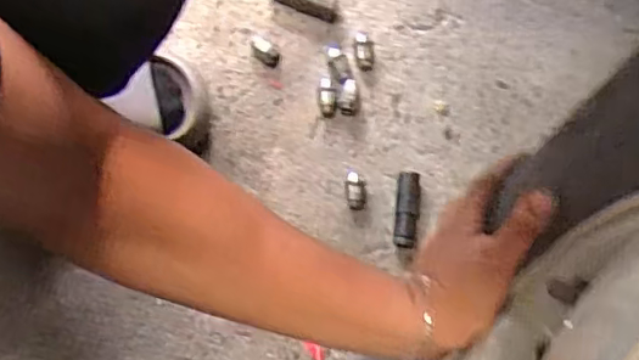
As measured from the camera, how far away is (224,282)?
416 millimetres

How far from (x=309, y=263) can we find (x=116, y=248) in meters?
0.112

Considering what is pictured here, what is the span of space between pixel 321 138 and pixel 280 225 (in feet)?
1.119

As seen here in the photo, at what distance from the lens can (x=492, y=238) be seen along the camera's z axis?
0.447 meters

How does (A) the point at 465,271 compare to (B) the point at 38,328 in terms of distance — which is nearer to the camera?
(A) the point at 465,271

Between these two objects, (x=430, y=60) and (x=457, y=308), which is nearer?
(x=457, y=308)

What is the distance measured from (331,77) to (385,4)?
4.22 inches

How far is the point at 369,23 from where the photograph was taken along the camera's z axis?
78.5cm

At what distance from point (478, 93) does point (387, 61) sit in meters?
0.106

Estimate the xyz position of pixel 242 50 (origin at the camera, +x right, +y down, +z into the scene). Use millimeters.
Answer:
(-85, -144, 785)

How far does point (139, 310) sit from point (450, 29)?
0.453m

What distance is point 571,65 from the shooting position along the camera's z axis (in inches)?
29.99

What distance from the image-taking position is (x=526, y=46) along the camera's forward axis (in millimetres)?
773

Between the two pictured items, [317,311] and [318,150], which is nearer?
[317,311]

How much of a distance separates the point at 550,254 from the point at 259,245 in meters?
0.169

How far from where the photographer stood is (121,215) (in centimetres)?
39.4

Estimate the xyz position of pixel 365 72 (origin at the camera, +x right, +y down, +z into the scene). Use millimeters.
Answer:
(51, -118, 772)

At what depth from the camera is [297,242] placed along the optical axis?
429 millimetres

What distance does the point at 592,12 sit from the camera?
2.557 ft

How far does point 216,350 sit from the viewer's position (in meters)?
0.724

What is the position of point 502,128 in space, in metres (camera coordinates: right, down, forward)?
(0.197, -0.056, 0.757)
